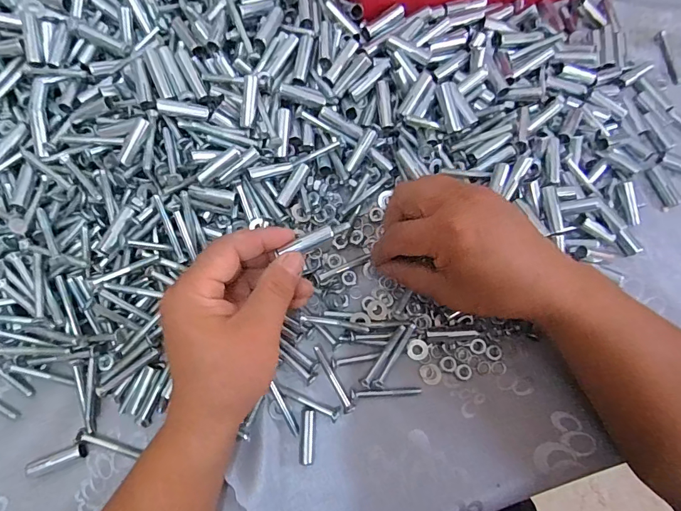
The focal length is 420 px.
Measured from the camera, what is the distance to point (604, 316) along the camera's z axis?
0.912 ft

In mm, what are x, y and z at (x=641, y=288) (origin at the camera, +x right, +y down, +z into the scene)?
(255, 30, 365)

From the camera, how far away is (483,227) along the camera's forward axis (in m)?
0.27

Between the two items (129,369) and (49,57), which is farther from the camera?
(49,57)

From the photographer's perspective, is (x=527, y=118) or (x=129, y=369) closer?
(x=129, y=369)

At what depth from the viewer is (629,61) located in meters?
0.43

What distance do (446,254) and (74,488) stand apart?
0.31m

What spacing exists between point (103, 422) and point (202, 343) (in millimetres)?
149

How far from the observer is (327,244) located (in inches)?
14.15

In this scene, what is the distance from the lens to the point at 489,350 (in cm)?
33.9

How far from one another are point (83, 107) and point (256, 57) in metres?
0.15

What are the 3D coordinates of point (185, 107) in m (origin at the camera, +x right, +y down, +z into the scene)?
(-0.124, -0.117, 0.349)

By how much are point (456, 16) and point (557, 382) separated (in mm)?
332

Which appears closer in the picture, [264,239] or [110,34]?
[264,239]

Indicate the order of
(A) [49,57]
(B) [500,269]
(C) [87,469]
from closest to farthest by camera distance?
(B) [500,269]
(C) [87,469]
(A) [49,57]

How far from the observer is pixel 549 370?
338 millimetres

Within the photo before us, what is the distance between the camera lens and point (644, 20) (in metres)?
0.45

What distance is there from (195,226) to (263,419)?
16.2cm

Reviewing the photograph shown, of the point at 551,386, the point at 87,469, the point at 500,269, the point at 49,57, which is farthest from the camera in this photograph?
the point at 49,57

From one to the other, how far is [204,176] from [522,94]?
0.931 ft

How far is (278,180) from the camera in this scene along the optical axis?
1.198 ft

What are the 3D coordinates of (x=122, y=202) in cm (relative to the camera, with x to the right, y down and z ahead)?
(-17.3, -4.0, 33.6)

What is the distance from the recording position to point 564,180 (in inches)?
14.68
